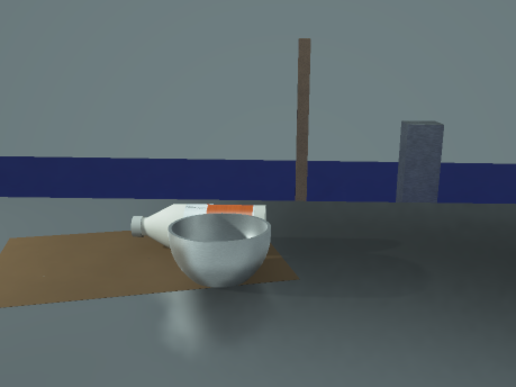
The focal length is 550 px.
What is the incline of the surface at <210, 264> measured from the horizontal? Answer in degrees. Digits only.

75

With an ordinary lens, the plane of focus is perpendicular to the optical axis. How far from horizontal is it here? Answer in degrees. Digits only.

77

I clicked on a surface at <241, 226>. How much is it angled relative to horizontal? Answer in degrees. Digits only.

84

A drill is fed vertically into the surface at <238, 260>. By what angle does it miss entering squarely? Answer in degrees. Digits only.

78

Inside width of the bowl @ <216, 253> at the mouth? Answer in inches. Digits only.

5

